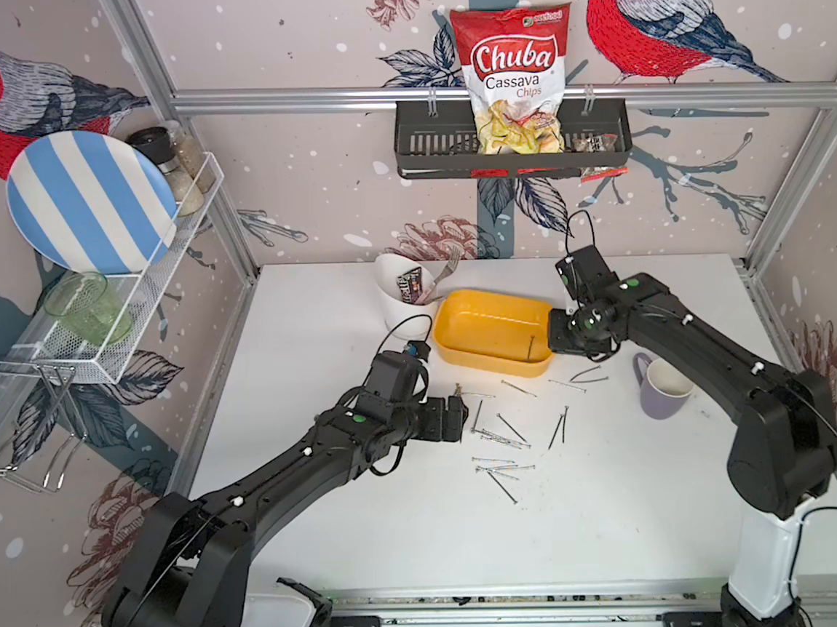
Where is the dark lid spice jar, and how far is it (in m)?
(156, 142), 0.809 m
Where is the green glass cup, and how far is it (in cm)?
(84, 300), 70.3 cm
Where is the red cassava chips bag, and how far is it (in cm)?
(513, 56), 81.3 cm
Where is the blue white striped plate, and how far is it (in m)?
(94, 202), 0.746 m
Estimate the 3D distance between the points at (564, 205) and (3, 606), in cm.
112.3
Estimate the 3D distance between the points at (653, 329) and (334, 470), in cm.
39.4
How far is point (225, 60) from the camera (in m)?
0.918
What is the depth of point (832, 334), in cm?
102.2
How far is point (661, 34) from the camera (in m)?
0.907
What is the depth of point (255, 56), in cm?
91.4
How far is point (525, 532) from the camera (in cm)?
86.5
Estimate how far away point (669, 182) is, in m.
1.155
